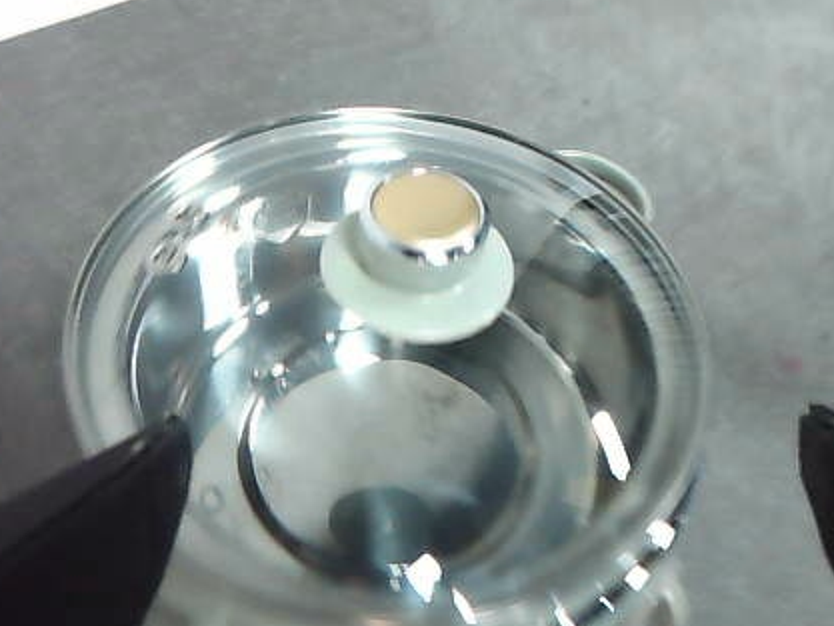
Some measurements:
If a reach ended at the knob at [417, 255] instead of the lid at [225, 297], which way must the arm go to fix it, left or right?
left
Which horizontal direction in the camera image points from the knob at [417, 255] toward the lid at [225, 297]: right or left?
left
